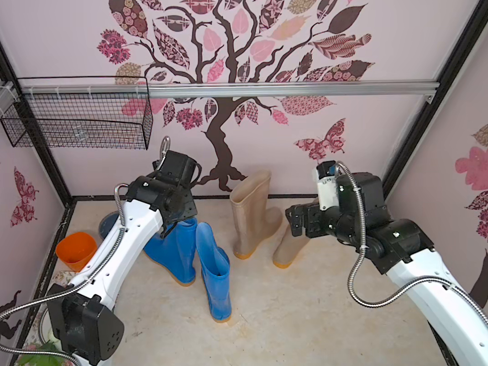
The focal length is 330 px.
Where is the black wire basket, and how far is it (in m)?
(55, 111), 0.966 m
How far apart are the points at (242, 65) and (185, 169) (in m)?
0.446
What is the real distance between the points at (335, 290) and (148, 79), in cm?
81.7
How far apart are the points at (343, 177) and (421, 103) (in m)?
0.670
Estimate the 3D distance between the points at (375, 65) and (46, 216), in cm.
108.1
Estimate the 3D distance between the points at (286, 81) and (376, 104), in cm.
30.4
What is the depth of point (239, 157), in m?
1.170
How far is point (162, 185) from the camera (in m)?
0.577
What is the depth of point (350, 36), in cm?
85.6
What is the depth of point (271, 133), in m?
1.087
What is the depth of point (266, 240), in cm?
109.0
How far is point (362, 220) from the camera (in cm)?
51.6
